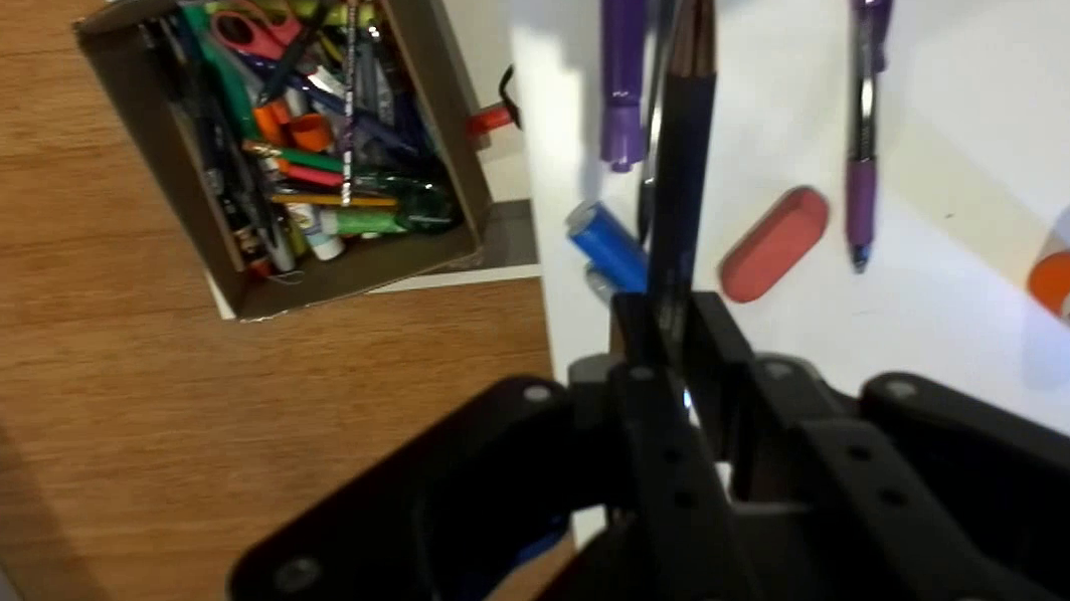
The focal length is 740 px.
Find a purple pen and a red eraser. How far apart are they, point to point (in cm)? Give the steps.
Purple pen: at (626, 101), depth: about 28.6 cm
Red eraser: at (786, 231), depth: about 31.7 cm
Gap in the image plane: about 8.8 cm
Depth gap = 31.7 - 28.6 = 3.1 cm
Distance = sqrt(gap in the image plane^2 + depth gap^2) = sqrt(8.8^2 + 3.1^2) = 9.3 cm
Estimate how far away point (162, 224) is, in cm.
111.0
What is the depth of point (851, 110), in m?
0.303
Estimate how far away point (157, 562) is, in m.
1.408
